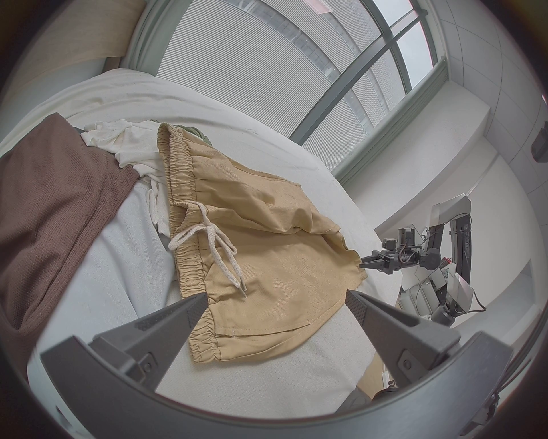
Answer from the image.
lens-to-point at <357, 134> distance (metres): 1.5
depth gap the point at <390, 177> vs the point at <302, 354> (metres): 1.4
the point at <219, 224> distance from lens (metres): 0.2
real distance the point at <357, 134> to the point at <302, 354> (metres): 2.0
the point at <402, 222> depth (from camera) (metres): 1.8
